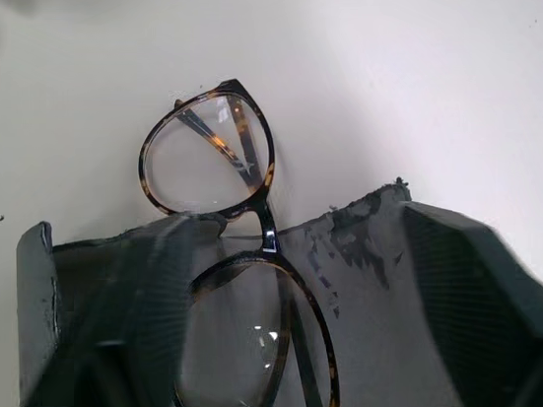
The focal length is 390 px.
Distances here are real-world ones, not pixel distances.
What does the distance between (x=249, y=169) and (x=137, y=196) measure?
4.4 cm

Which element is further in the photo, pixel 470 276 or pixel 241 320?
pixel 241 320

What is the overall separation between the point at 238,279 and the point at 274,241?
18mm

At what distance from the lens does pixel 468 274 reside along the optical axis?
0.232 feet

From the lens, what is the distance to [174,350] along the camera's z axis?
7.5 cm

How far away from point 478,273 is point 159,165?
109 millimetres

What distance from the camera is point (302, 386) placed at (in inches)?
4.52

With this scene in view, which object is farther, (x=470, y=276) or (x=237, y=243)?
(x=237, y=243)

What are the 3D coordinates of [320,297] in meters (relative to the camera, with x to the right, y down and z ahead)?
(0.015, 0.029, 0.121)

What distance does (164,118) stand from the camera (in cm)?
14.6

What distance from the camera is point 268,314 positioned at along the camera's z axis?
4.72 inches

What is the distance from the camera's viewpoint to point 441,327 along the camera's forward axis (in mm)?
77

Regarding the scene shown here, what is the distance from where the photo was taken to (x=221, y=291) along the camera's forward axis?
122 millimetres

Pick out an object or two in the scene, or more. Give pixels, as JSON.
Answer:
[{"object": "glasses", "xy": [235, 300]}]

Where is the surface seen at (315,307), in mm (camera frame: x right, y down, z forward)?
(13, 32, 120)

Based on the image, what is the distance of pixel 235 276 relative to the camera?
12.3cm

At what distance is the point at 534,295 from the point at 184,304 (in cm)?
6.4
